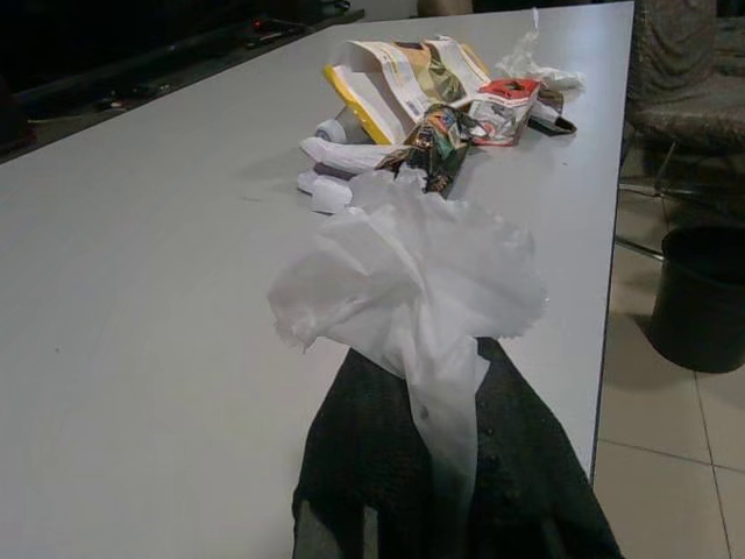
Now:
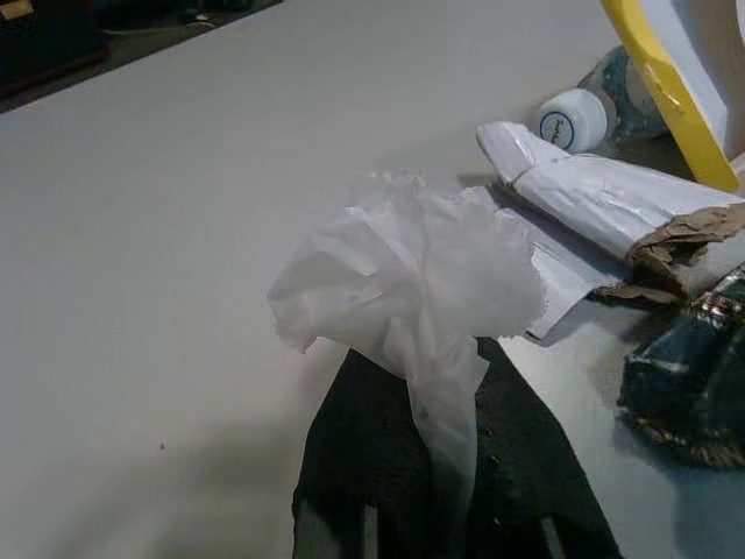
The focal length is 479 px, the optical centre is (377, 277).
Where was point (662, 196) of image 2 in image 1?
[350, 157]
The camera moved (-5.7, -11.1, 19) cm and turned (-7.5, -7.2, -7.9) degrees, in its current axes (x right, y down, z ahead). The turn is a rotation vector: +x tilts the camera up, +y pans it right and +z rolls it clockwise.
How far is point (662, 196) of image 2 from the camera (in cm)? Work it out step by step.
Match in image 1: (350, 157)
Lens distortion: small
With the camera's turn undone = (350, 157) rotated by (7.5, 7.2, 7.9) degrees = (432, 89)
Disparity in x = 432 - 662 = -230 px
Pixels from centre = 432 - 377 = 55 px
Depth = (focal length * move right - pixels from centre * move ahead) / disparity = (479 * (-5.7) - 55 * 19) / (-230) = (-2730.3 - 1045) / (-230) = -3775.3 / (-230) = 16.4 cm
